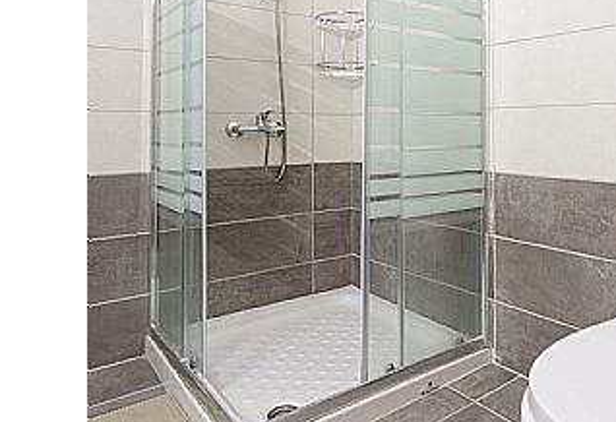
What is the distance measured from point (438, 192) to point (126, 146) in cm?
95

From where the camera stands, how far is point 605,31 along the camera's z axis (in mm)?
1313

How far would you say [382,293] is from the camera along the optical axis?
5.74ft

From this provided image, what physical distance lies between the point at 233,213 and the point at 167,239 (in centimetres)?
24

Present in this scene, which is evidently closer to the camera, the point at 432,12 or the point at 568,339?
the point at 568,339

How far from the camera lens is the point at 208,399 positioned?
65.5 inches

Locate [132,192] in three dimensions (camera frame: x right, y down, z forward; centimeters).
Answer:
(-51, -7, 198)

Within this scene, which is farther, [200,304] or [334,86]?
[334,86]

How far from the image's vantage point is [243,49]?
1999mm

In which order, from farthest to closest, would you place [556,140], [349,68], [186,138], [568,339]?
[349,68]
[186,138]
[556,140]
[568,339]

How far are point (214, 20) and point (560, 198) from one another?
116cm

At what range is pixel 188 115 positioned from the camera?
178cm

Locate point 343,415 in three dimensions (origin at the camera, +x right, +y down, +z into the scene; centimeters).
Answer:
(10, 49, 156)

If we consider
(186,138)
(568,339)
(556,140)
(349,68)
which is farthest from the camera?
(349,68)

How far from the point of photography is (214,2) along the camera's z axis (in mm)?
1868

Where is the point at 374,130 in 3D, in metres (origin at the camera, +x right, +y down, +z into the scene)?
(0.18, -0.22, 1.66)

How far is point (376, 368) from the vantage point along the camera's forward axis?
1.68 m

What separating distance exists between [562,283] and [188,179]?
1.07 meters

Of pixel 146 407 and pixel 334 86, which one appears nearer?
pixel 146 407

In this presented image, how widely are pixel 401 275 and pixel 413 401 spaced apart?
33 cm

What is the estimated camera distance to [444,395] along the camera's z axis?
5.50ft

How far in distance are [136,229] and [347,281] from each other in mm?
760

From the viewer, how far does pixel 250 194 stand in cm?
212
